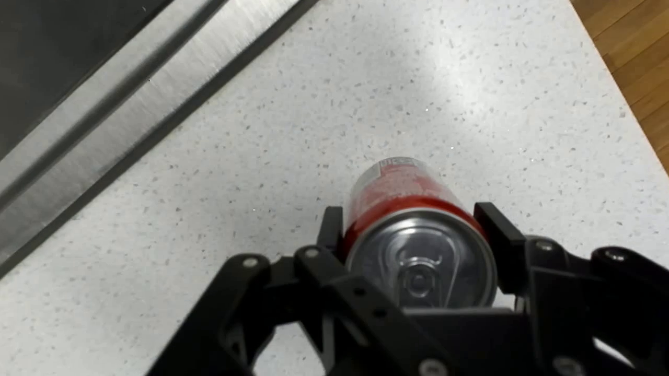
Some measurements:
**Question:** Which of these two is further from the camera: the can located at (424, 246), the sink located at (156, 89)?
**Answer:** the sink

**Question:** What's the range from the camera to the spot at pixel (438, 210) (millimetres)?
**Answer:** about 137 millimetres

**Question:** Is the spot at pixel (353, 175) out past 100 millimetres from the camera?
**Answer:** yes

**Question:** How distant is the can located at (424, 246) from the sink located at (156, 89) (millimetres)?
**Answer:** about 169 millimetres

